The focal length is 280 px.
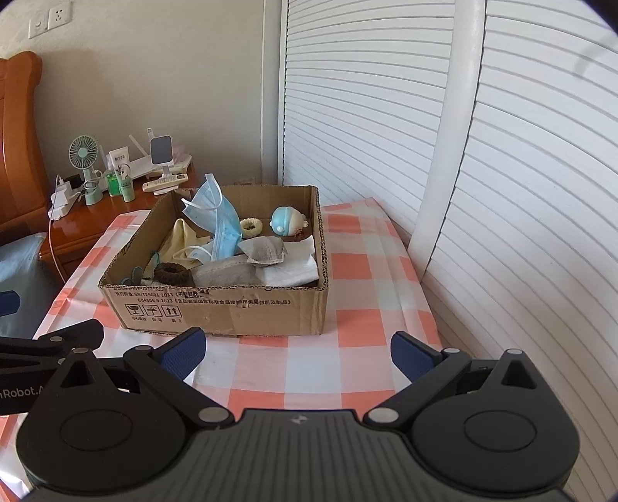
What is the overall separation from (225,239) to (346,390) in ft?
0.86

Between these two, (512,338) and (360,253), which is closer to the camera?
(512,338)

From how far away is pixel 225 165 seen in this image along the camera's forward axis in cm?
103.7

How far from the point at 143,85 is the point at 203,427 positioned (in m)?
1.05

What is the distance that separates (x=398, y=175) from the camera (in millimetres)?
497

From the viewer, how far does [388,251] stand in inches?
17.44

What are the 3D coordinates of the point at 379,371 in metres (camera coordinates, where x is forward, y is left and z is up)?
(0.281, -0.086, -0.113)

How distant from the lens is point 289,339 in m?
0.32

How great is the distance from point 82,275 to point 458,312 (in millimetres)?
604

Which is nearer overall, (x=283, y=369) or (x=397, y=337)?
(x=397, y=337)

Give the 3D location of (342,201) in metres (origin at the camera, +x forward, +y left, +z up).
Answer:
(0.722, -0.113, 0.163)

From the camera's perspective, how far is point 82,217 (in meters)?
0.64

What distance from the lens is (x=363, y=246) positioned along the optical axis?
0.45 meters

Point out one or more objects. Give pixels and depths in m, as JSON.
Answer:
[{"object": "folded white cloth", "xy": [297, 267], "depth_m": 0.359}, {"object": "small blue toy", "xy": [286, 221], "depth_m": 0.419}, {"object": "cardboard box", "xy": [216, 309], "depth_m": 0.283}, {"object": "dark scrunchie", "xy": [172, 273], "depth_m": 0.338}, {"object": "cream cloth", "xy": [182, 236], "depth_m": 0.398}, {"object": "blue face mask", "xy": [218, 220], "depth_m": 0.392}]

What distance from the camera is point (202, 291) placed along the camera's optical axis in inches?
10.50

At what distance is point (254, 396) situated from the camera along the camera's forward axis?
0.866 feet

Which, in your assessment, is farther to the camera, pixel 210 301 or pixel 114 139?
pixel 114 139

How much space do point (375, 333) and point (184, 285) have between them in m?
0.24
